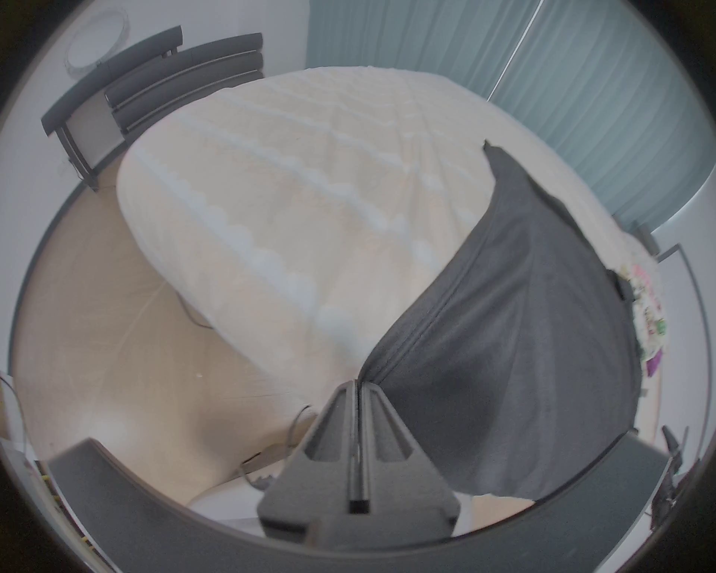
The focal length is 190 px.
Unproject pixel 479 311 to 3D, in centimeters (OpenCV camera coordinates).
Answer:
(8.6, 1.7, 12.1)

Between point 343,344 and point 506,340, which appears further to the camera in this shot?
point 506,340

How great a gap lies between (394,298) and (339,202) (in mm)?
79

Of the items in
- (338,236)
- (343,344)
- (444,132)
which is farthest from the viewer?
(444,132)

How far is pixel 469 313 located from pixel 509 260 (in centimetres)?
7.4

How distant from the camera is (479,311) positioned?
120mm

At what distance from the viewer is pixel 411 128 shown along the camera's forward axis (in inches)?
8.18

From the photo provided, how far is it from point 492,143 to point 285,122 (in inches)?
14.33

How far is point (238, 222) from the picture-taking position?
0.377 ft

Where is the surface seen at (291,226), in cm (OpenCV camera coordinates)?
(-4.2, -3.8, 11.9)

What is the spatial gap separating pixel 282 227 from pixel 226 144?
137mm

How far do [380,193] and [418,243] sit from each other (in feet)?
0.171

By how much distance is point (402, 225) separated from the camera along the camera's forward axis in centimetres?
13.4

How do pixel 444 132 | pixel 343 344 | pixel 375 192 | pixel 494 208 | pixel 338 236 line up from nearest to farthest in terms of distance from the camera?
pixel 343 344
pixel 338 236
pixel 375 192
pixel 494 208
pixel 444 132

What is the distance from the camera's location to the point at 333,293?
0.108m

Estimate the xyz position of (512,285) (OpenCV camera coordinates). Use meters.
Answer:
(0.130, 0.000, 0.135)

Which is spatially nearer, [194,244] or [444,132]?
[194,244]

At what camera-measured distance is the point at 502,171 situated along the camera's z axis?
8.10 inches

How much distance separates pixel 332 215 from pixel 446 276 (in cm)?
8.7

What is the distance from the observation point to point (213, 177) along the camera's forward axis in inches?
4.94

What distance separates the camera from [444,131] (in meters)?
0.234

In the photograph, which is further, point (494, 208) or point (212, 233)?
point (494, 208)

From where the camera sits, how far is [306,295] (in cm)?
10.6
